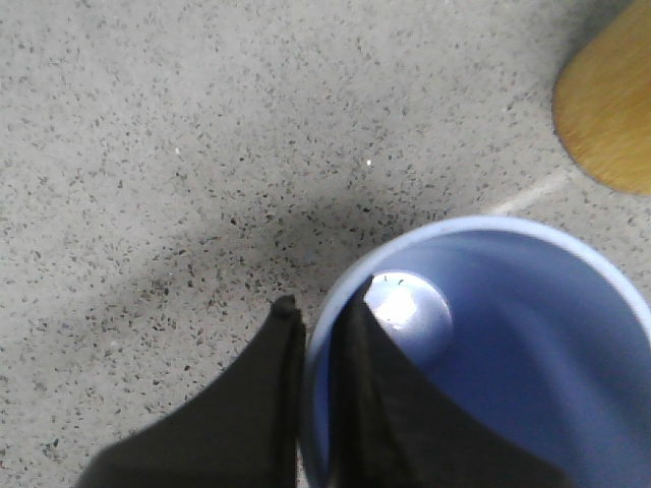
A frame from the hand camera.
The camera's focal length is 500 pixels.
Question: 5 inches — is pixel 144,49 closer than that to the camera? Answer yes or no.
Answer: no

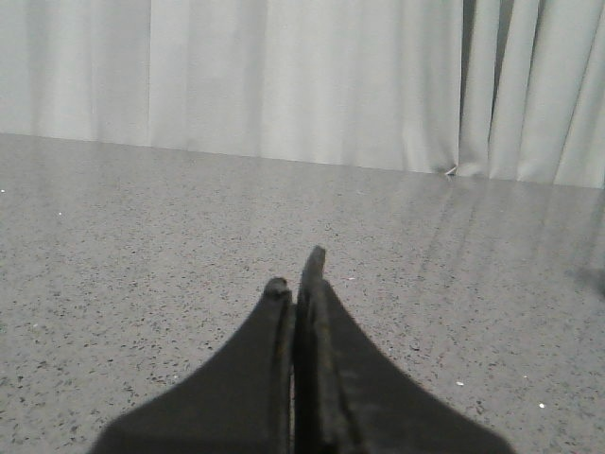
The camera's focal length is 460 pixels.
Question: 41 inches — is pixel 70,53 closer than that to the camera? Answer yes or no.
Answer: yes

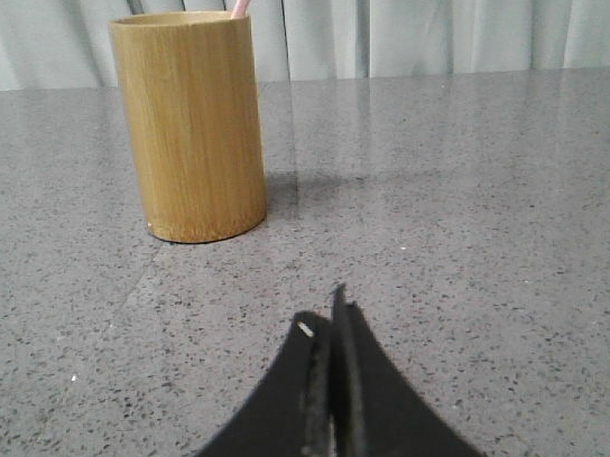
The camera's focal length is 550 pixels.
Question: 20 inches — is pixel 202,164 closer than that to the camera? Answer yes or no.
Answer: yes

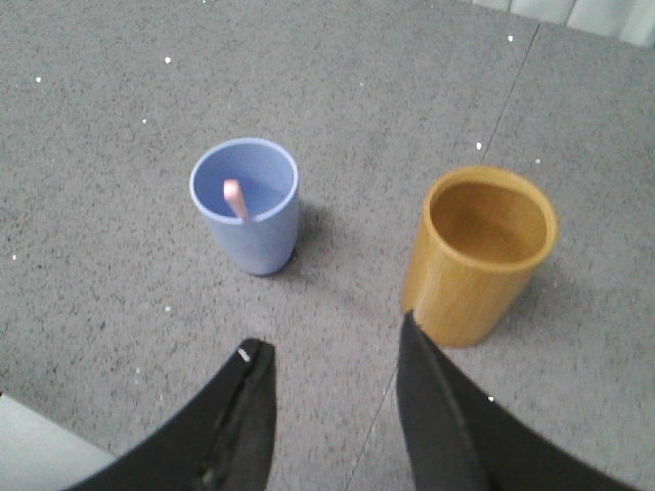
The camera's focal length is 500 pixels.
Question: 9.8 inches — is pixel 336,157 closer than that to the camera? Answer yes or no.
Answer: no

